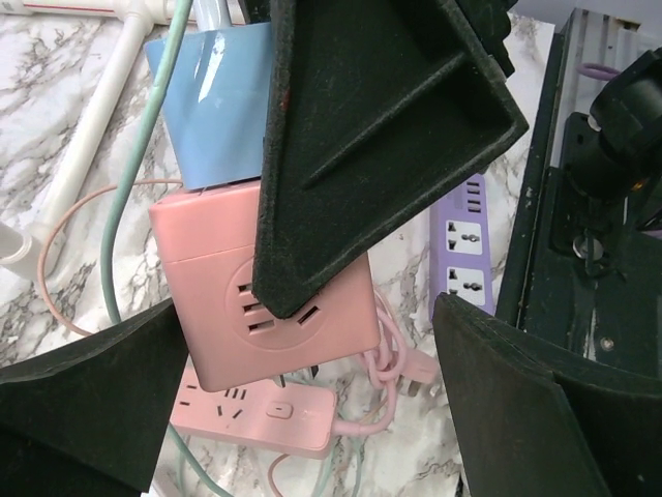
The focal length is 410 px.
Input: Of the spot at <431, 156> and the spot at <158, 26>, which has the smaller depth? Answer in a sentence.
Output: Out of the spot at <431, 156> and the spot at <158, 26>, closest to the camera is the spot at <431, 156>.
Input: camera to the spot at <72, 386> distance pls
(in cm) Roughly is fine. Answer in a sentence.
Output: From the lens, the spot at <72, 386> is about 8 centimetres away.
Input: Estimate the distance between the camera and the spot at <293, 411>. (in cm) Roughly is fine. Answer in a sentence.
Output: The spot at <293, 411> has a depth from the camera of 28 centimetres.
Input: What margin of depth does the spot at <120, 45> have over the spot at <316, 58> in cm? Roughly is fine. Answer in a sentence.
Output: Subtracting the depth of the spot at <316, 58> from that of the spot at <120, 45> gives 39 centimetres.
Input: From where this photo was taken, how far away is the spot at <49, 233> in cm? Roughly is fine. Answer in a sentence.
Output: The spot at <49, 233> has a depth from the camera of 37 centimetres.
